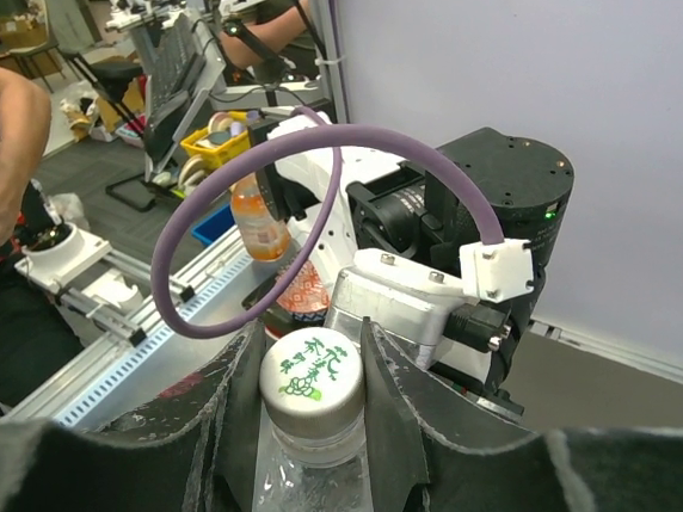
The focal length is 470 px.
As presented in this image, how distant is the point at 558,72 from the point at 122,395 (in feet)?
2.506

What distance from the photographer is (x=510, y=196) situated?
206 millimetres

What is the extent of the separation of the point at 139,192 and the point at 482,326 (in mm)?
3010

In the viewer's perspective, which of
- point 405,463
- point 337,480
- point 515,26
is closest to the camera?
point 405,463

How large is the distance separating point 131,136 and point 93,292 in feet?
9.199

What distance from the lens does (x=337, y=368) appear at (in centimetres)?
12.5

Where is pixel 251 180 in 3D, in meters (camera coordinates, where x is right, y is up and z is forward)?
(-0.165, 0.137, 0.852)

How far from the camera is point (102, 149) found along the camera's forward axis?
3.494 meters

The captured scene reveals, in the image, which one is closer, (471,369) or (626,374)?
(471,369)

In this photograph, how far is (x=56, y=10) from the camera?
4.319 meters

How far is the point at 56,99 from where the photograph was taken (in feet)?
13.102

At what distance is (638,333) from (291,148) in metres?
0.729

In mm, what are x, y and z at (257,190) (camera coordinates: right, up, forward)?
(-151, 118, 839)

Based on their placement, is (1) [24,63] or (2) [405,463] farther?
(1) [24,63]

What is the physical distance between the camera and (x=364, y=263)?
174mm

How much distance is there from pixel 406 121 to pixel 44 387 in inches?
29.20

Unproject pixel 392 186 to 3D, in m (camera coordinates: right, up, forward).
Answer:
(0.037, 0.050, 0.345)

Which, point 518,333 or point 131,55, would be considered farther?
point 131,55

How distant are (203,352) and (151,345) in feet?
0.350

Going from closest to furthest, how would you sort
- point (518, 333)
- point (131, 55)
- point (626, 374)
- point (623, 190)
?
point (518, 333) → point (623, 190) → point (626, 374) → point (131, 55)

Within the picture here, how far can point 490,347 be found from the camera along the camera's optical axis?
15.3cm

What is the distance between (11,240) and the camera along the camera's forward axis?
3.174 feet

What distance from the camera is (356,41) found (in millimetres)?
674
